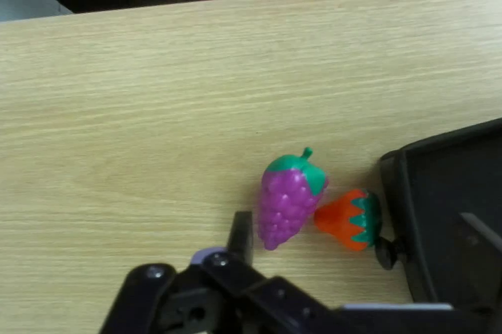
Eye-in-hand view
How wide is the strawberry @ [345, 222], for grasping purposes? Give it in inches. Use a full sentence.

Edge to edge, the strawberry @ [345, 222] spans 1.6 in.

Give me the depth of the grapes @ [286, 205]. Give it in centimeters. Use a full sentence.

From the lens, the grapes @ [286, 205] is about 24.3 cm away.

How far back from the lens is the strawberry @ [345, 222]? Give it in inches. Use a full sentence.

In this image, the depth of the strawberry @ [345, 222] is roughly 10.1 in.

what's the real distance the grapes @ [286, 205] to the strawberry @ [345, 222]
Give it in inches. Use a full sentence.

The real-world distance between the grapes @ [286, 205] and the strawberry @ [345, 222] is approximately 1.8 in.

